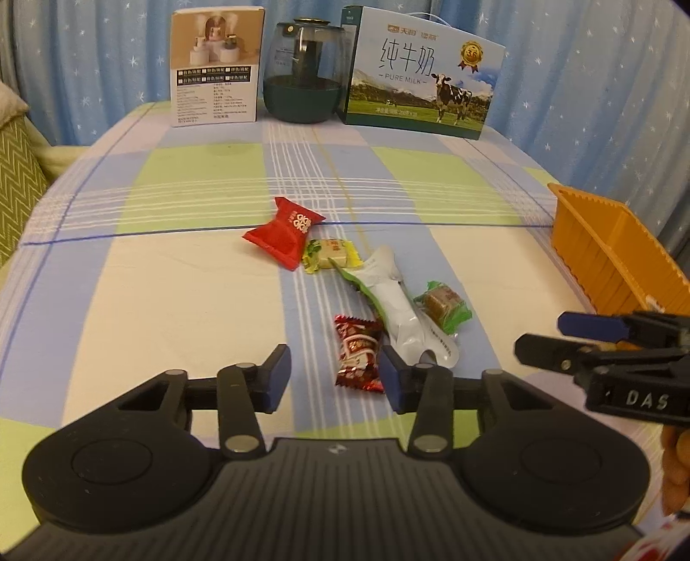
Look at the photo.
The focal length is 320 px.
(1) Based on this photo, what's the distance between the surface at (356, 339) and the milk carton near (421, 71) (inches)? No need to be exact. Tell me briefly.
Solution: Approximately 18 in.
(2) So how far away from us is the milk carton near (421, 71) in this picture (inches)? No need to be exact. Tell me briefly.
Solution: The camera is 17 in from the milk carton near (421, 71).
(3) The surface at (282, 67) is how far from the camera (inches)? No need to be exact. Tell me briefly.
Solution: Looks like 16 in.
(4) Taking depth into account, what's the distance between the surface at (137, 168) and the surface at (340, 48) (inches)? No need to be exact. Tell me briefly.
Solution: Roughly 14 in.
(5) Compute the depth of the surface at (137, 168) in camera coordinates. (Unit: inches) No need to be exact. Tell me briefly.
Solution: I'd estimate 12 in.
